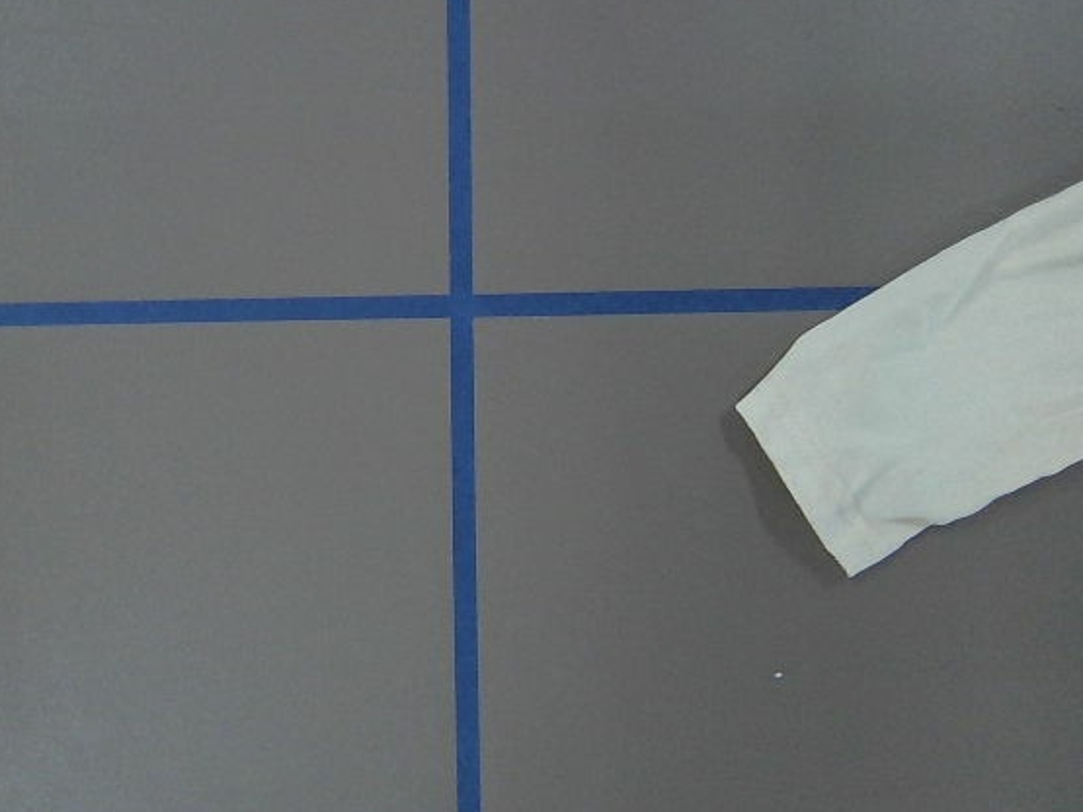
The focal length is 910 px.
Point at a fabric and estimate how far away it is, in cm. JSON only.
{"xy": [929, 401], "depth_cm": 37.9}
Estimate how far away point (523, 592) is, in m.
0.385
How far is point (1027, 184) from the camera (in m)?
0.385
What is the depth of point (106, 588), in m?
0.388
